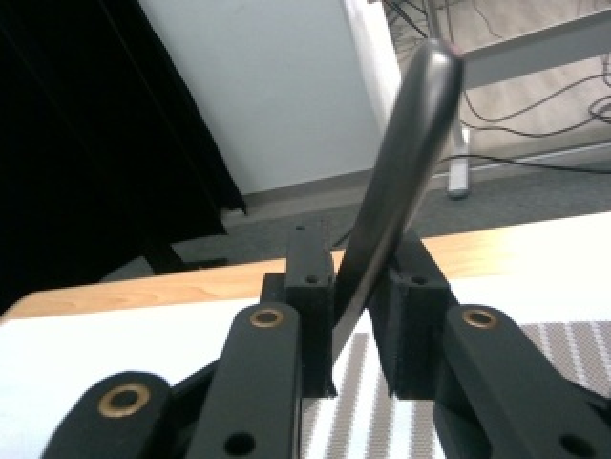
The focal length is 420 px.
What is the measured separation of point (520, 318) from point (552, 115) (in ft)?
5.94

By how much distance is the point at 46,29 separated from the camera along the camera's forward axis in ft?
4.12

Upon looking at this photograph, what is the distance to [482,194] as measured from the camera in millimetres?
1472

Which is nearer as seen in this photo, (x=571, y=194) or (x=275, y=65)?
(x=571, y=194)

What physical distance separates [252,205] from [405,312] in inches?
80.98

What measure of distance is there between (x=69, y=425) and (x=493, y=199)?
1.53m

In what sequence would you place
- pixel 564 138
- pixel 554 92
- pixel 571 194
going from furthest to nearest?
pixel 554 92 → pixel 564 138 → pixel 571 194

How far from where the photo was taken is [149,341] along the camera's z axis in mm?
375

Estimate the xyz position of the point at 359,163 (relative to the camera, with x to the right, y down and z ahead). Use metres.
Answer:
(0.241, -0.291, 1.833)

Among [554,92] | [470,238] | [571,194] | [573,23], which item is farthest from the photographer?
[554,92]

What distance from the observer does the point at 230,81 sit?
1.75 m

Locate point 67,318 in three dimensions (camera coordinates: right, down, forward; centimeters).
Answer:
(-27.0, 10.1, 47.4)

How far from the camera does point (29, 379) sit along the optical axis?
1.314ft

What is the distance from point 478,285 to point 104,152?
4.738 ft

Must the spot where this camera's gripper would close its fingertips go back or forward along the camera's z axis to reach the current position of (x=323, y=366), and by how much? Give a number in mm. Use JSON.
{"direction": "back", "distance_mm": 31}

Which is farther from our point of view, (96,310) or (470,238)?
(96,310)

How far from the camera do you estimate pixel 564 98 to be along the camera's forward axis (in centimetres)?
179.8

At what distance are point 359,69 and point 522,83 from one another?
3.342 ft

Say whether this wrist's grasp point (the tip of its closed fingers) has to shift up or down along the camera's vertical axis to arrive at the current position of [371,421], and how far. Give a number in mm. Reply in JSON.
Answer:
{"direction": "down", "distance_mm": 100}

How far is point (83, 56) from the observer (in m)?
1.28

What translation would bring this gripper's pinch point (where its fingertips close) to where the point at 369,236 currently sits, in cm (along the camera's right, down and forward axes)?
(0.2, -0.5, -3.1)

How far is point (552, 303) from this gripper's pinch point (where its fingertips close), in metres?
0.20

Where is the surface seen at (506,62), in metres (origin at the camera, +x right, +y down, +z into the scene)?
(0.758, -0.628, 1.538)

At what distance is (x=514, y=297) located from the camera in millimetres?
261

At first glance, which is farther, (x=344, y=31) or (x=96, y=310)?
(x=344, y=31)

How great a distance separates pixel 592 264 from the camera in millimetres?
281

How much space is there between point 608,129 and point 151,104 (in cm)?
160.2
